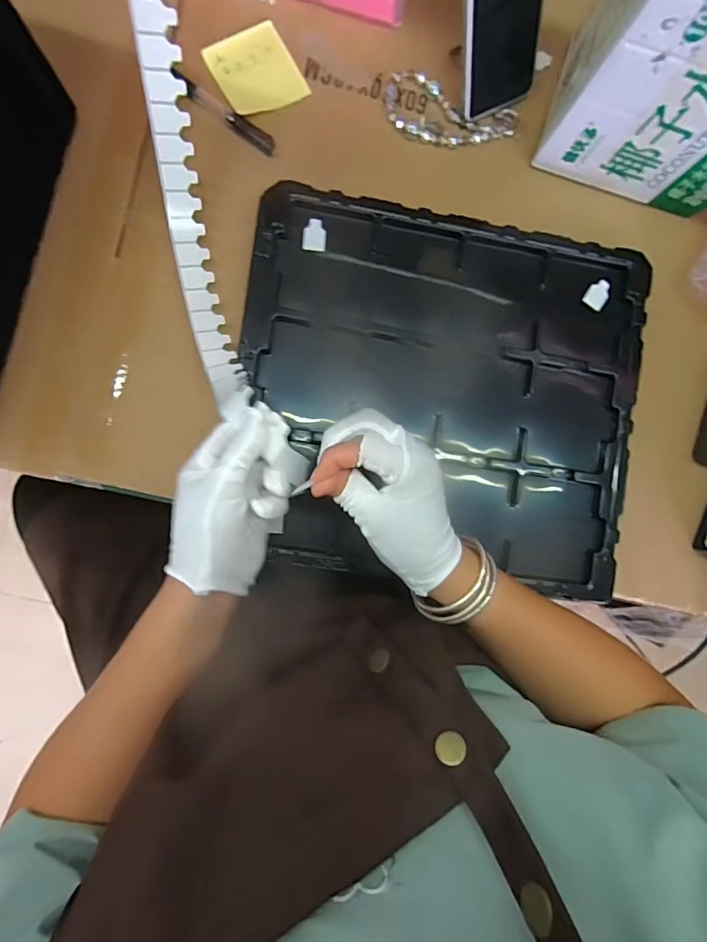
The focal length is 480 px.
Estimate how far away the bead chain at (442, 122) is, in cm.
46.7
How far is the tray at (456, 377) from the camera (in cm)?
43.6
